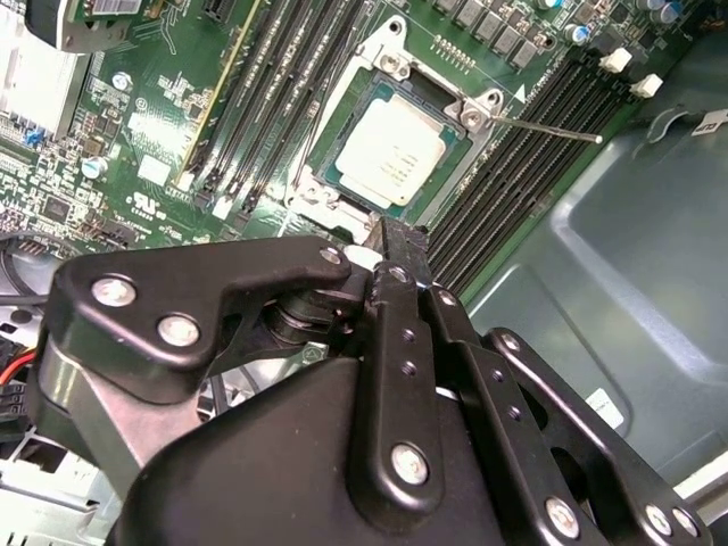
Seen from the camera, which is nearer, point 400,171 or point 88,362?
point 88,362

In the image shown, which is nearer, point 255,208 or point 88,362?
point 88,362

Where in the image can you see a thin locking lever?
[548,130]

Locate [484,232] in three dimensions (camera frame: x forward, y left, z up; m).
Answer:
(0.243, -0.066, 0.021)

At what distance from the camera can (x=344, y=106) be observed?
20.8cm

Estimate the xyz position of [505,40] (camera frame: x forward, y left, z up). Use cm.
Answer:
(19.2, -6.2, 9.9)

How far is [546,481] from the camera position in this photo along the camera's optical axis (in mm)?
72

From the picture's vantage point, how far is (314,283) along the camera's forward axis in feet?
0.347

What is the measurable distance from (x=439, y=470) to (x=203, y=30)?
200mm

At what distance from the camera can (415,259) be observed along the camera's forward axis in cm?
14.6

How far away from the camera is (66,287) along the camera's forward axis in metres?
0.066

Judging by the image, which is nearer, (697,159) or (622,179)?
(697,159)

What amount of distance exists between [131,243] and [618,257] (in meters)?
0.239

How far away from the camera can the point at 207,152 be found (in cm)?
21.4

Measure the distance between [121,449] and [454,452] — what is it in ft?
0.173

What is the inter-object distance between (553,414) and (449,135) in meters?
0.146

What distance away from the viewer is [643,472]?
0.092 m

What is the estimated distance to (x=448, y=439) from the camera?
0.081 m
